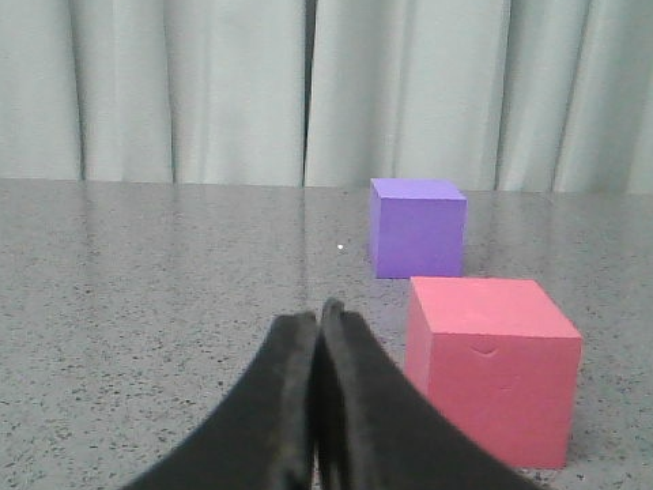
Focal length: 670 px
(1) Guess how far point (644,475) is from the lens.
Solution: About 28.9 cm.
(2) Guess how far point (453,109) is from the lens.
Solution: About 70.8 cm.
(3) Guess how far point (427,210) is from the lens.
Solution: About 46.9 cm.
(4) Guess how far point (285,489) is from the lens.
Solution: About 6.9 cm.
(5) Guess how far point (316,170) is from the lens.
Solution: About 72.8 cm.
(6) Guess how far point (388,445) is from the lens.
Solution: About 7.6 cm.
